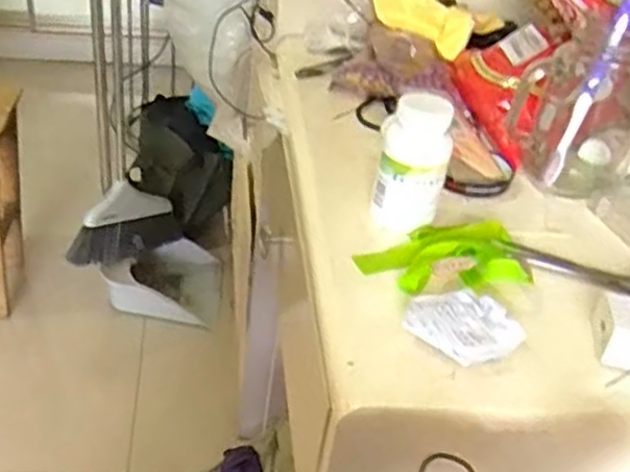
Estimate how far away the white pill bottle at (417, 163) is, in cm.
55.2
